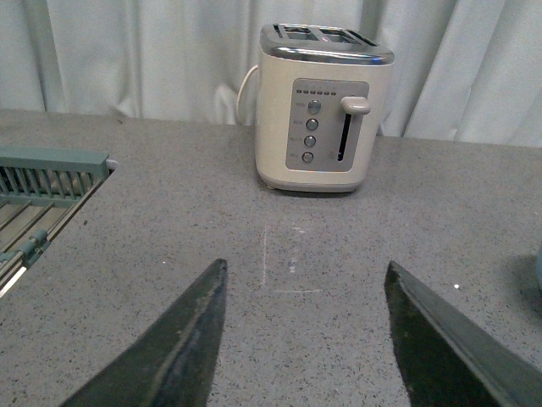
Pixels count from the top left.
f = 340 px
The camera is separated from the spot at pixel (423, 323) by 7.6 cm.
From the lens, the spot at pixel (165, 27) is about 58.3 cm away.
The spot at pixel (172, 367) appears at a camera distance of 6.1 cm.
